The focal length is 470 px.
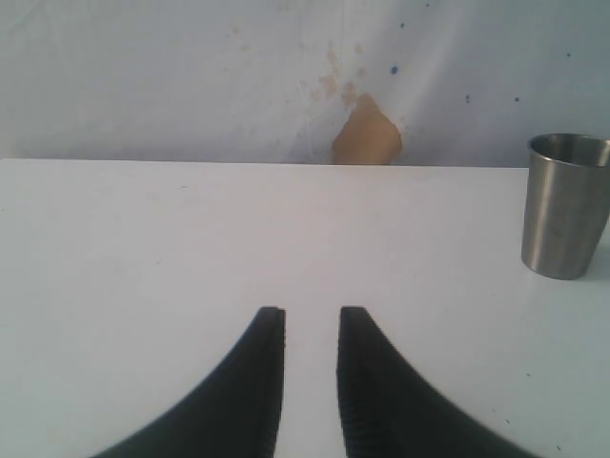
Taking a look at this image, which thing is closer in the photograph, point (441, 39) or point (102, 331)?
point (102, 331)

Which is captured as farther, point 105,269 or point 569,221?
point 105,269

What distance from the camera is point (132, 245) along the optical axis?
52.3 cm

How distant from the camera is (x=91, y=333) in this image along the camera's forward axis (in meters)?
0.40

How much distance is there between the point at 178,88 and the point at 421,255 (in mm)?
452

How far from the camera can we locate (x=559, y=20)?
2.058 ft

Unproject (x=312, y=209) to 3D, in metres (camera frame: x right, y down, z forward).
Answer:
(0.011, 0.002, 0.591)

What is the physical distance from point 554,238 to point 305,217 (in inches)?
10.52

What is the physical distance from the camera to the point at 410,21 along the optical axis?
25.36 inches

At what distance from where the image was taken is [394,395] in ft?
0.25

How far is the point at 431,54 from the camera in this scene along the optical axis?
66.5cm

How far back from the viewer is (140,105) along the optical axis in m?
0.74

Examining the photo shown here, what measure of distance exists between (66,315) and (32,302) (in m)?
0.04

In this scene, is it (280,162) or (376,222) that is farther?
(280,162)

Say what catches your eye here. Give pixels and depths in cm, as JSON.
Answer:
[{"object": "tumbler", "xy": [564, 204], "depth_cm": 41.3}]

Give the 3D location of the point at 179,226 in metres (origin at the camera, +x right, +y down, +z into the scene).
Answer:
(-0.147, 0.022, 0.559)

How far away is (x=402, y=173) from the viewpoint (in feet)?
2.26

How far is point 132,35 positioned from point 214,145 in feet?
0.65
